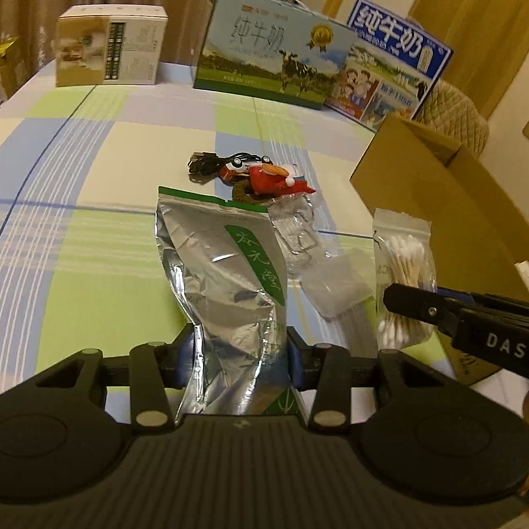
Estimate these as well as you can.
**As seen in the frame, should the red toy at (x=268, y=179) be carried up or down to reach the cardboard box at (x=112, y=43)?**
Up.

**Compared to the silver foil pouch, which way vertically is the cardboard box at (x=112, y=43) in the image, down or up?**
Up.

**In this wrist-camera shot, is the cardboard box at (x=112, y=43) to the right or the left of the red toy?**
Left.

